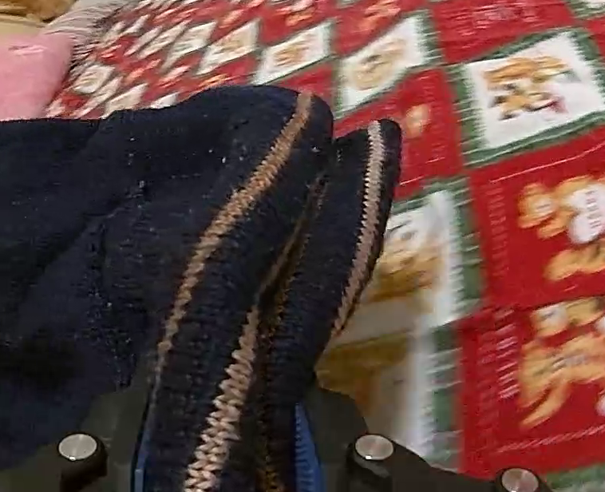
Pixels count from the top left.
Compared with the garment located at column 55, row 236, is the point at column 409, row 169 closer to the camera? No
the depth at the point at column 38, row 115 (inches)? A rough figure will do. 34 inches
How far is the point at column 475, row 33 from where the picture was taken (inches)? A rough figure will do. 11 inches
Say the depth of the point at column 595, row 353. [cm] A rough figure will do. 15 centimetres
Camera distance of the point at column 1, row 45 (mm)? 959 millimetres
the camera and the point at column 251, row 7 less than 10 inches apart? No
